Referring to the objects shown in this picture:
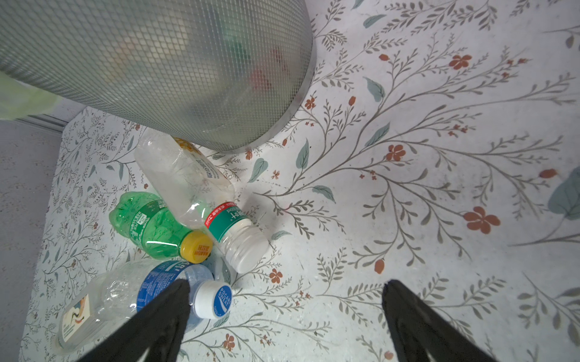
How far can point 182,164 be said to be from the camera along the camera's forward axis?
0.23 m

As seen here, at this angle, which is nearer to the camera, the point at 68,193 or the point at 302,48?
the point at 302,48

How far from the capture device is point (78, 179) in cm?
48.4

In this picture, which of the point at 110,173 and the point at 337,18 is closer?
the point at 337,18

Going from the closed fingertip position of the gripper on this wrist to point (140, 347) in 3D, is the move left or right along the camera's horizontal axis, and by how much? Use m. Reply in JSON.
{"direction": "left", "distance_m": 0.046}

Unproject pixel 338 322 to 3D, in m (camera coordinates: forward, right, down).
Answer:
(0.178, 0.044, 0.120)

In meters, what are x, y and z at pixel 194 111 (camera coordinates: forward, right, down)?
(0.184, -0.085, -0.055)

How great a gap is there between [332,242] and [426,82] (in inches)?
6.44

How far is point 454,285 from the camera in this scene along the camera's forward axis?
0.488 feet

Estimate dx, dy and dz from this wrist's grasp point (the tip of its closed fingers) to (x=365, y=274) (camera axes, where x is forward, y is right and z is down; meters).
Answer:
(0.082, 0.068, 0.029)

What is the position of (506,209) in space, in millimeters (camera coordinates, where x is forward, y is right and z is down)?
(145, 157, 22)

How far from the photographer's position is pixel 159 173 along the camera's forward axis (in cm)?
23.4

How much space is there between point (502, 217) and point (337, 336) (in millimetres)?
154

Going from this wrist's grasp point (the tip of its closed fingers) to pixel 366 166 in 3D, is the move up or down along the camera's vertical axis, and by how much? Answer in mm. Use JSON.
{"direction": "up", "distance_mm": 59}

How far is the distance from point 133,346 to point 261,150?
8.24 inches

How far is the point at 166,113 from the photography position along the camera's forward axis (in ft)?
0.58

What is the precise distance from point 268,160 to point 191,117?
0.307 ft

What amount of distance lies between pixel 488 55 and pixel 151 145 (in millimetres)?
356

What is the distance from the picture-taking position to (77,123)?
1.867 ft

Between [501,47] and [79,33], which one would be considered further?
[501,47]

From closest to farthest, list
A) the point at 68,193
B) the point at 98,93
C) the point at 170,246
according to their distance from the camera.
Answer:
the point at 98,93
the point at 170,246
the point at 68,193

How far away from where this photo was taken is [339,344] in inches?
6.85

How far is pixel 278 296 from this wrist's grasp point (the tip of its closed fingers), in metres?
0.13

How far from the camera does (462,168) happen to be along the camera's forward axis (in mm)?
161

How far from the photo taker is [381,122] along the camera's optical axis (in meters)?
0.20

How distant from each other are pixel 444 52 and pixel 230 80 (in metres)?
0.19

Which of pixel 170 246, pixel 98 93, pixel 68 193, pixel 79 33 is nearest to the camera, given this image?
pixel 79 33
